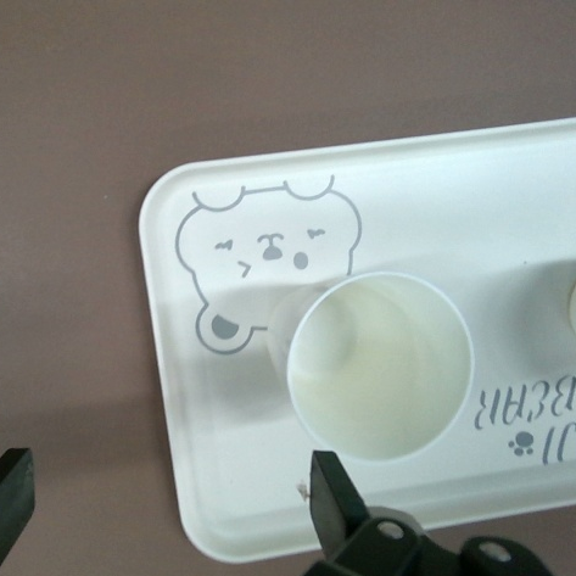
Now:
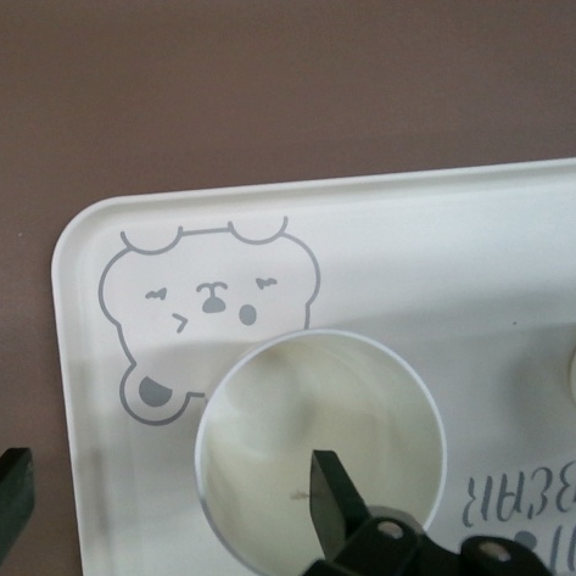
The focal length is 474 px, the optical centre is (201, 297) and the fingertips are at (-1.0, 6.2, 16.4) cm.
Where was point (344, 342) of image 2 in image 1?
[392, 281]
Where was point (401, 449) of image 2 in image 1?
[432, 365]
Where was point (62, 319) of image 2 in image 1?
[150, 269]
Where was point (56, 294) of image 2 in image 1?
[144, 248]
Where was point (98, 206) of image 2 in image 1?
[175, 172]
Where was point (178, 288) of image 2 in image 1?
[242, 239]
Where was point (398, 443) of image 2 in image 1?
[430, 360]
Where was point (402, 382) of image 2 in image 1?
[440, 313]
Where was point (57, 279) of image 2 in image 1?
[144, 235]
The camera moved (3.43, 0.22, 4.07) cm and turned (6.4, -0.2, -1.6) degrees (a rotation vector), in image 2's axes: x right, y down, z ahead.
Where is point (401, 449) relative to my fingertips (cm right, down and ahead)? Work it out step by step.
In image 1: (432, 365)
Lens distortion: small
Without the rotation = (432, 365) rotated by (-6.4, 0.2, 1.6) degrees = (437, 427)
Disparity in x = 437 − 401 = 36 px
Pixels from centre = 437 − 201 = 236 px
Depth = (focal length × move right − pixels from centre × move ahead) ÷ disparity = (474 × 3.43 − 236 × 4.07) ÷ 36 = (1625.82 − 960.52) ÷ 36 = 665.3 ÷ 36 = 18.5 cm
Right of the camera = (x − centre x) × depth ÷ focal length = (401 − 201) × 18.5 ÷ 474 = 7.8 cm
Down from the camera = (y − centre y) × depth ÷ focal length = (449 − 297) × 18.5 ÷ 474 = 5.9 cm
Offset = (right, down, depth) − fingertips = (7.8, 5.9, 18.5) − (-1.0, 6.2, 16.4) = (8.8, -0.3, 2.1) cm
If I closed now, would that point be between the fingertips? no
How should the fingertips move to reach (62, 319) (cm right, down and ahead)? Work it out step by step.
In image 1: (150, 269)
Lens distortion: small
Without the rotation = (150, 269) rotated by (-6.4, 0.2, 1.6) degrees = (152, 321)
Disparity in x = 152 − 62 = 90 px
Pixels from centre = 152 − 201 = -49 px
Depth = (focal length × move right − pixels from centre × move ahead) ÷ disparity = (474 × 3.43 − (-49) × 4.07) ÷ 90 = (1625.82 − (-199.43)) ÷ 90 = 1825.25 ÷ 90 = 20.3 cm
Right of the camera = (x − centre x) × depth ÷ focal length = (62 − 201) × 20.3 ÷ 474 = -6.0 cm
Down from the camera = (y − centre y) × depth ÷ focal length = (319 − 297) × 20.3 ÷ 474 = 0.9 cm
Offset = (right, down, depth) − fingertips = (-6.0, 0.9, 20.3) − (-1.0, 6.2, 16.4) = (-5.0, -5.3, 3.9) cm
If I closed now, would that point be between the fingertips? no
